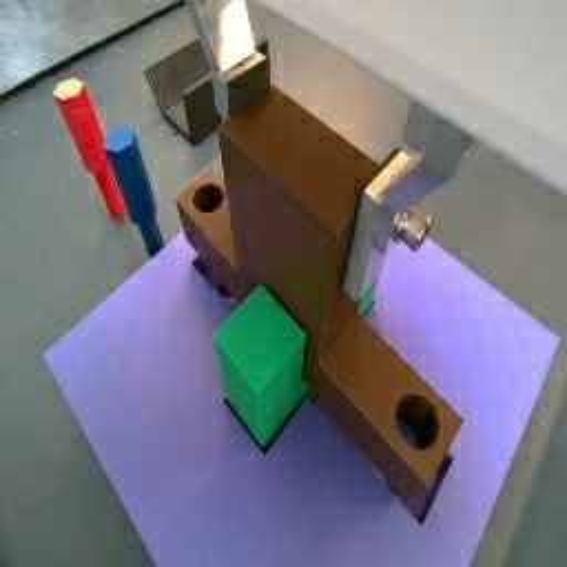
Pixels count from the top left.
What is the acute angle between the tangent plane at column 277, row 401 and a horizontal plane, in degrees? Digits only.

89

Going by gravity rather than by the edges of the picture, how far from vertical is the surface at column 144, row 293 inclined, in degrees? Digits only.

89

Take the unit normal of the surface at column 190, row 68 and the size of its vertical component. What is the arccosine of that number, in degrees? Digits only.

52

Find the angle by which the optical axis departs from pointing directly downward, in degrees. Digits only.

37

